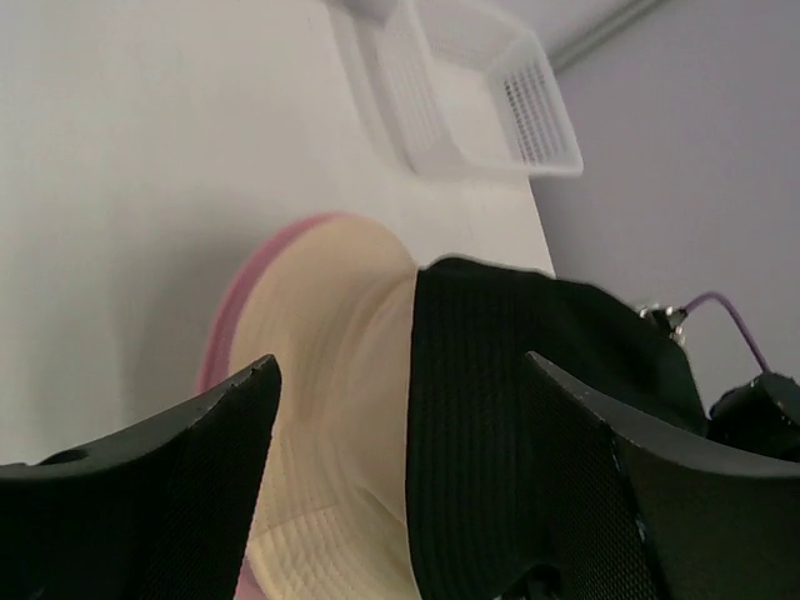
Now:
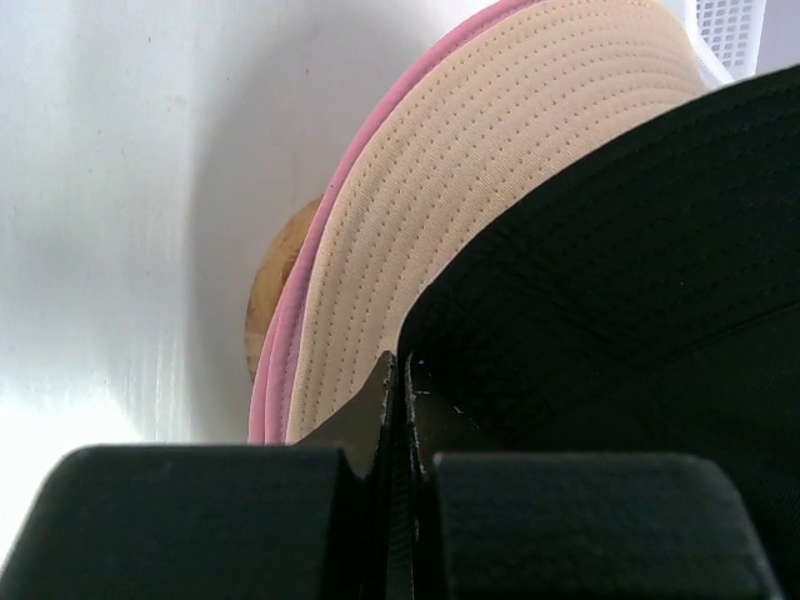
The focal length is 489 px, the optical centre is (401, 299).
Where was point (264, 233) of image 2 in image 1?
[192, 375]
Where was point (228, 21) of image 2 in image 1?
[146, 271]
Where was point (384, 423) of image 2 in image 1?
on the gripper
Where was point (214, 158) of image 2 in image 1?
[151, 341]
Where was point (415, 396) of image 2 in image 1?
on the gripper
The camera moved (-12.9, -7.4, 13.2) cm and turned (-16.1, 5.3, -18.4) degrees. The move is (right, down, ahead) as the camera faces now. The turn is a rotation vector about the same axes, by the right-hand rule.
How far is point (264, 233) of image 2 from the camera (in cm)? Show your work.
Same point in image 1: (192, 375)
Lens distortion: small
Corrected for the turn = (192, 375) rotated by (16.1, -5.3, 18.4) degrees = (141, 157)
Disparity in x = 141 - 264 = -123 px
Pixels from centre = 141 - 401 = -260 px
Depth = (focal length * move right - pixels from centre * move ahead) / disparity = (489 * (-12.9) - (-260) * 13.2) / (-123) = (-6308.1 - (-3432)) / (-123) = -2876.1 / (-123) = 23.4 cm
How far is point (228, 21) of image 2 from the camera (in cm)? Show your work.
Same point in image 1: (146, 271)
Lens distortion: small
Corrected for the turn = (146, 271) rotated by (16.1, -5.3, 18.4) degrees = (110, 22)
Disparity in x = 110 - 228 = -118 px
Pixels from centre = 110 - 401 = -291 px
Depth = (focal length * move right - pixels from centre * move ahead) / disparity = (489 * (-12.9) - (-291) * 13.2) / (-118) = (-6308.1 - (-3841.2)) / (-118) = -2466.9 / (-118) = 20.9 cm
